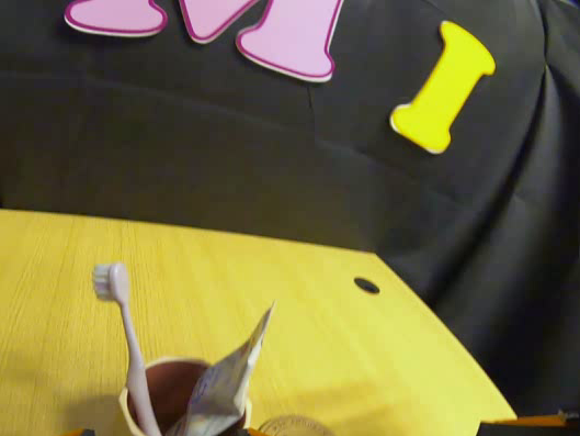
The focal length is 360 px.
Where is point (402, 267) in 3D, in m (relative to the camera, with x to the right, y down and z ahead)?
(0.276, 0.118, 0.812)

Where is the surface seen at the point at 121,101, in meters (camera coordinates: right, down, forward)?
(-0.195, -0.176, 0.387)

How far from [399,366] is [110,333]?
0.383 m

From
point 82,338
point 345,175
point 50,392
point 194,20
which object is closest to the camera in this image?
point 50,392

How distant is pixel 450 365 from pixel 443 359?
0.055ft

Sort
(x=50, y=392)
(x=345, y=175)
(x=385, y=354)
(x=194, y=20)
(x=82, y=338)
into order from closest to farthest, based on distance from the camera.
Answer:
(x=50, y=392) → (x=82, y=338) → (x=194, y=20) → (x=385, y=354) → (x=345, y=175)

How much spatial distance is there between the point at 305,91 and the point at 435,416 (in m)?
0.517

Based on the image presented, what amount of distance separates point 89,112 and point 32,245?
0.214 m

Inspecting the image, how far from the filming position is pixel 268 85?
1.491 ft

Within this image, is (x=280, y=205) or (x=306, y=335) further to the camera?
(x=280, y=205)

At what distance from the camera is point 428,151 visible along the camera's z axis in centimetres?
62.7

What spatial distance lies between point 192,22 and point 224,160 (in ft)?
0.749

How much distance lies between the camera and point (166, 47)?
0.372 m

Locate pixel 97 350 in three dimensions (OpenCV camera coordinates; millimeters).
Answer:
(-173, 137, 263)

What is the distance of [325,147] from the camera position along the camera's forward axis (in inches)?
21.40

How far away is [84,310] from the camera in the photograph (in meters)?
0.305

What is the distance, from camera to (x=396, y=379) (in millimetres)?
409

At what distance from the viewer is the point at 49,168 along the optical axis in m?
0.394

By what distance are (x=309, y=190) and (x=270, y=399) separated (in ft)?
1.258

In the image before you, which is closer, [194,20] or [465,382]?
[194,20]

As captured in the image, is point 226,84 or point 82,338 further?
point 226,84

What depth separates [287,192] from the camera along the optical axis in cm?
57.6

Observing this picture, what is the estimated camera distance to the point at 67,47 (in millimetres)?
316
